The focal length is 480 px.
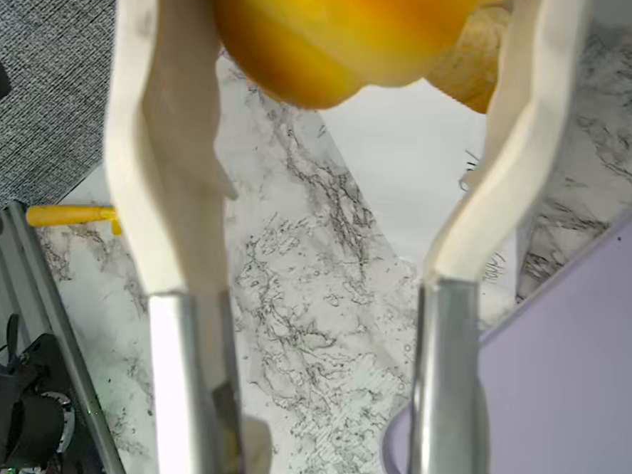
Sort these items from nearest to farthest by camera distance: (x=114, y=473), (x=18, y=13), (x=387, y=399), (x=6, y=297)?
1. (x=387, y=399)
2. (x=114, y=473)
3. (x=18, y=13)
4. (x=6, y=297)

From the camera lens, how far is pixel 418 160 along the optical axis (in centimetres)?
26.7

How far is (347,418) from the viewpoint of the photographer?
0.44 meters

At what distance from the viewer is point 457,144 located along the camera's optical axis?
0.23 meters

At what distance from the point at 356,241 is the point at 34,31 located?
0.46 meters

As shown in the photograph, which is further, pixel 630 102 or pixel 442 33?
pixel 630 102

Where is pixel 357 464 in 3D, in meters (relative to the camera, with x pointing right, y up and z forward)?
(0.036, -0.177, 0.424)

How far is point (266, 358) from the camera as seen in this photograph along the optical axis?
48.3cm

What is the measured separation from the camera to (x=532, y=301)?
40.9 centimetres

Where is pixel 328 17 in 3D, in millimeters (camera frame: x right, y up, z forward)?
(2, 34, 75)

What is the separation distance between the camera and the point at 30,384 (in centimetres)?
54.6

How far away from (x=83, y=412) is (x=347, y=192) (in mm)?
349

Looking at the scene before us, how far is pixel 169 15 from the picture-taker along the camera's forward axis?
0.07 metres

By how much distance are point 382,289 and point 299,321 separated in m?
0.09

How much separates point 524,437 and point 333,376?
164mm

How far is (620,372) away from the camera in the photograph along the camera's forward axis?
0.37 meters

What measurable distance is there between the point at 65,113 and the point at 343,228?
43.1 cm

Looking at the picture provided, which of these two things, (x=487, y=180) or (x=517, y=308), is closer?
(x=487, y=180)

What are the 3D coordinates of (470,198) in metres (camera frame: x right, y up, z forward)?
(0.022, 0.005, 0.067)

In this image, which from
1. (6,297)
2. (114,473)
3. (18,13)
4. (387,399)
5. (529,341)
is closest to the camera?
(529,341)

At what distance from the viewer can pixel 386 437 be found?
1.373 feet

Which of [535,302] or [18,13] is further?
[18,13]

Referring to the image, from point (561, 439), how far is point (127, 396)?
0.41m
